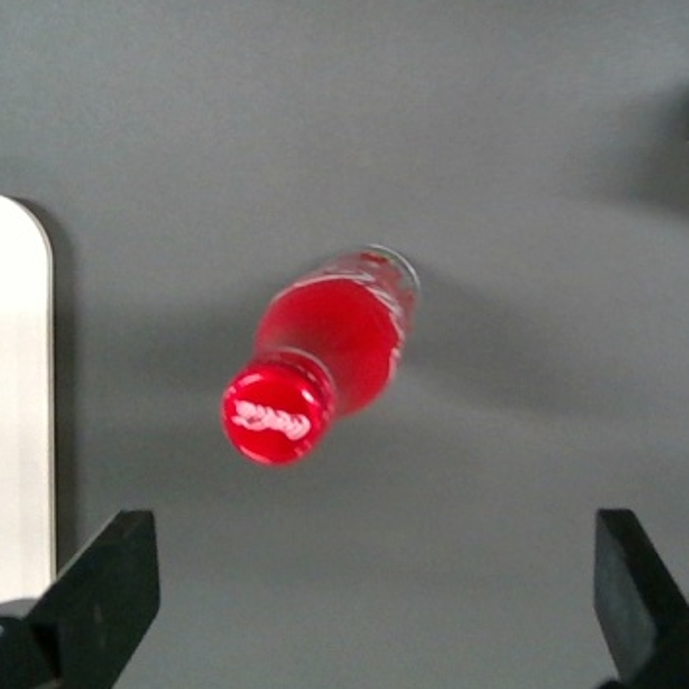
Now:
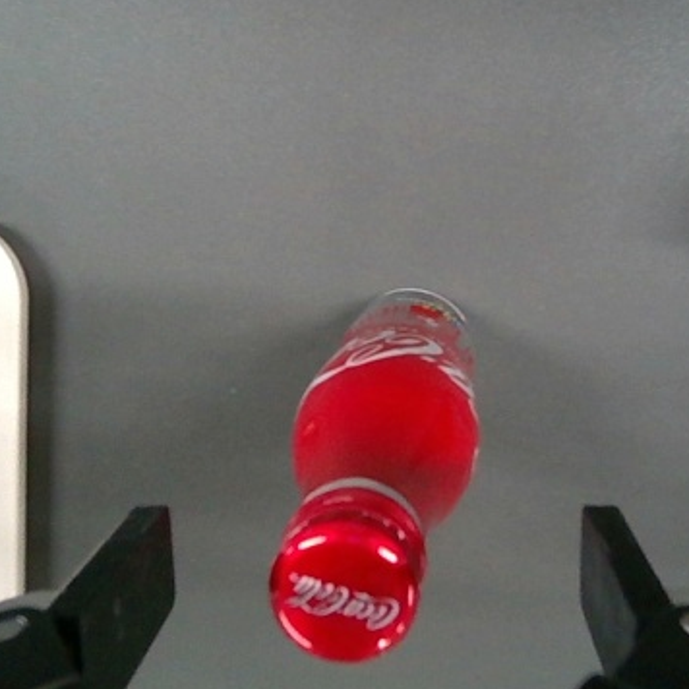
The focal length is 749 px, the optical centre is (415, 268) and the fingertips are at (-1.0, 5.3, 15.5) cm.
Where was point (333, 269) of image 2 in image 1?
[303, 230]
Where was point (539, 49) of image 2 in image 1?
[466, 42]
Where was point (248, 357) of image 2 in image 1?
[234, 305]
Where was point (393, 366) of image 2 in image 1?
[329, 285]
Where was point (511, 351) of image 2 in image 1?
[453, 294]
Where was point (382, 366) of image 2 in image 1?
[321, 285]
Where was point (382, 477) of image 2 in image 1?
[311, 351]
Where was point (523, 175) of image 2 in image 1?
[457, 147]
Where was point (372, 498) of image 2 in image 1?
[299, 358]
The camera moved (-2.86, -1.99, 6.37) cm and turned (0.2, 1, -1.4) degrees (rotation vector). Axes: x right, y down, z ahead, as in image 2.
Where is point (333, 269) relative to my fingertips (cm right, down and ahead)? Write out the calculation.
Match in image 1: (303, 230)
Lens distortion: small
With the camera's turn undone = (303, 230) rotated by (-0.2, -1, 1.4) degrees = (291, 230)
Parallax in x = 291 - 333 = -42 px
Pixels from centre = 291 - 415 = -124 px
Depth = (focal length * move right - pixels from centre * move ahead) / parallax = (749 * (-2.86) - (-124) * 6.37) / (-42) = (-2142.14 - (-789.88)) / (-42) = -1352.26 / (-42) = 32.2 cm
Right of the camera = (x - centre x) * depth / focal length = (333 - 415) * 32.2 / 749 = -3.5 cm
Down from the camera = (y - centre y) * depth / focal length = (269 - 268) * 32.2 / 749 = 0.0 cm
Offset = (right, down, depth) - fingertips = (-3.5, 0.0, 32.2) - (-1.0, 5.3, 15.5) = (-2.5, -5.3, 16.7) cm
Between the fingers? no
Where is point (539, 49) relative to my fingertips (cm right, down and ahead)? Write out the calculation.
Match in image 1: (466, 42)
Lens distortion: small
With the camera's turn undone = (466, 42) rotated by (-0.2, -1, 1.4) degrees = (458, 46)
Parallax in x = 458 - 539 = -81 px
Pixels from centre = 458 - 415 = 43 px
Depth = (focal length * move right - pixels from centre * move ahead) / parallax = (749 * (-2.86) - 43 * 6.37) / (-81) = (-2142.14 - 273.91) / (-81) = -2416.05 / (-81) = 29.8 cm
Right of the camera = (x - centre x) * depth / focal length = (539 - 415) * 29.8 / 749 = 4.9 cm
Down from the camera = (y - centre y) * depth / focal length = (49 - 268) * 29.8 / 749 = -8.7 cm
Offset = (right, down, depth) - fingertips = (4.9, -8.7, 29.8) - (-1.0, 5.3, 15.5) = (5.9, -14.0, 14.3) cm
Between the fingers? no
